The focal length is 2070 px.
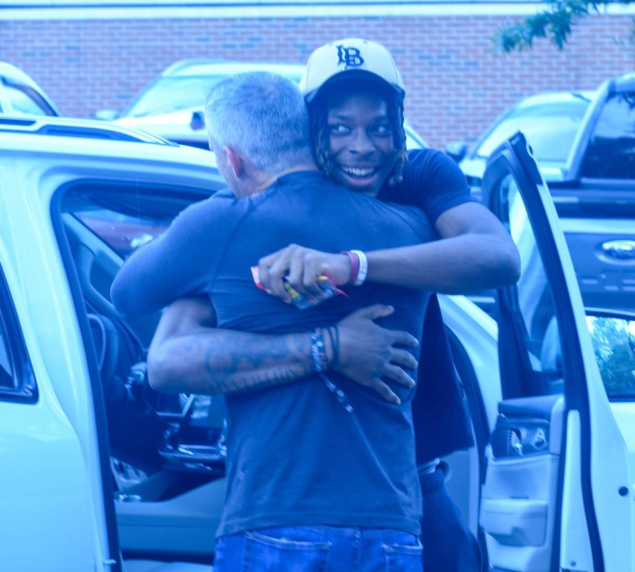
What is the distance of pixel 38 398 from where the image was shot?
4176mm

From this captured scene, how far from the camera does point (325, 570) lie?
11.9ft

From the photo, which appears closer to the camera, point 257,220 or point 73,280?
point 257,220

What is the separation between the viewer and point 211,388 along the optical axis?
3.79 metres

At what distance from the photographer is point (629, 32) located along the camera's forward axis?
27.1 m

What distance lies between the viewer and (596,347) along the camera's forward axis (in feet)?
17.1

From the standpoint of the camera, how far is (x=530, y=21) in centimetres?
1553

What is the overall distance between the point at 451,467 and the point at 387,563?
1.83m

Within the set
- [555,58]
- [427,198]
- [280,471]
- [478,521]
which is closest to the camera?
[280,471]

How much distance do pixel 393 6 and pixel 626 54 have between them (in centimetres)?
316

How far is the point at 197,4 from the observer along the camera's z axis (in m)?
27.7

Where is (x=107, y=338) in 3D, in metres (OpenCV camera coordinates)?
(-0.61, 0.15, 6.04)

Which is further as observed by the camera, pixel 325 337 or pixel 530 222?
pixel 530 222

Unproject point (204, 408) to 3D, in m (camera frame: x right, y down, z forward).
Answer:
(-0.32, 0.34, 5.80)

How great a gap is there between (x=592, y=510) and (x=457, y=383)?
1.56 feet

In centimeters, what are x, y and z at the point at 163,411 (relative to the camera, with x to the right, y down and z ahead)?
(-45, 37, 611)

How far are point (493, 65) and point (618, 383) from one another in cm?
2275

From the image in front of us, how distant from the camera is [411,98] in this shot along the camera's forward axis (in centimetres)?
2752

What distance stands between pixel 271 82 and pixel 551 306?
1.35 metres

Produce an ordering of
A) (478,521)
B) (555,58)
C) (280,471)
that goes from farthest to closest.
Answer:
(555,58) → (478,521) → (280,471)

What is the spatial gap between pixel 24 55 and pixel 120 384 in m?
23.0

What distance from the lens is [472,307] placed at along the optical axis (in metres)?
5.67

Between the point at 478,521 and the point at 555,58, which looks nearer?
the point at 478,521
